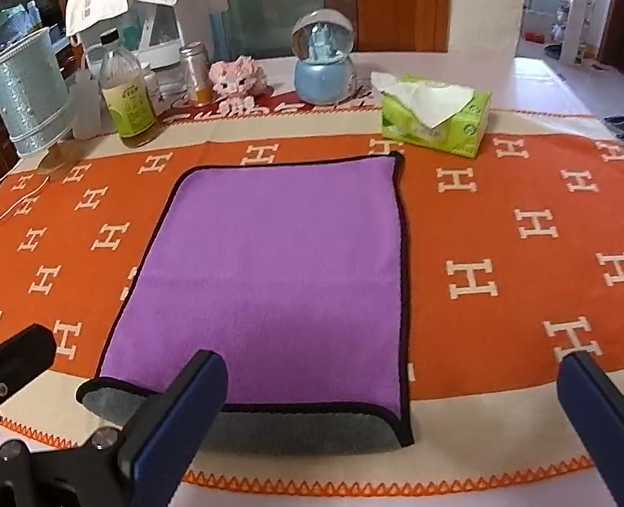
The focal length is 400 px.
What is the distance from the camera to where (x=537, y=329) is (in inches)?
12.24

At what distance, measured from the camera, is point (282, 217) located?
0.442m

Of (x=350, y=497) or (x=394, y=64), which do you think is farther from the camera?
(x=394, y=64)

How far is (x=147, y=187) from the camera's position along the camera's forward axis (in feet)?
1.740

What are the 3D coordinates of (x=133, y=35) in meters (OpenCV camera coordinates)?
(-0.404, -0.443, 0.685)

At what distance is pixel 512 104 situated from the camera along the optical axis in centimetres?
56.4

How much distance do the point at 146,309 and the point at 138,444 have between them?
0.335m

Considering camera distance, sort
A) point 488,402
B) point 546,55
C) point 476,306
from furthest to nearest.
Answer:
1. point 546,55
2. point 476,306
3. point 488,402

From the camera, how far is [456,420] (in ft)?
0.906

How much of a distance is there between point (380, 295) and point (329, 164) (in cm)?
20.5

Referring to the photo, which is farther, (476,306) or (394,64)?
(394,64)

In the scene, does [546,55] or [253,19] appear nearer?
[253,19]

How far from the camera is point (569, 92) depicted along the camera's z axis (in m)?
0.586

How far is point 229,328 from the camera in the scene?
0.360 meters

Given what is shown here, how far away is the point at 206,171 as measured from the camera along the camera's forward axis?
20.26 inches

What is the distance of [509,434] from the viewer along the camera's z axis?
25.8 centimetres

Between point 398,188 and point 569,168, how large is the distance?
247 millimetres

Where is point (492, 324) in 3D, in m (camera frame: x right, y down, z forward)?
(0.160, 0.066, 0.324)

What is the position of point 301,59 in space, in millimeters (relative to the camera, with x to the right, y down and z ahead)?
(-28, -311, 584)

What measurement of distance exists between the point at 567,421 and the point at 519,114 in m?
0.484

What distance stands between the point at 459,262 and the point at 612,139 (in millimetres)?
396

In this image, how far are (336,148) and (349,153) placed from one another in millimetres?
24

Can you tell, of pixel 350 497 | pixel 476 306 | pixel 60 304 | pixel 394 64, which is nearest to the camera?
pixel 350 497
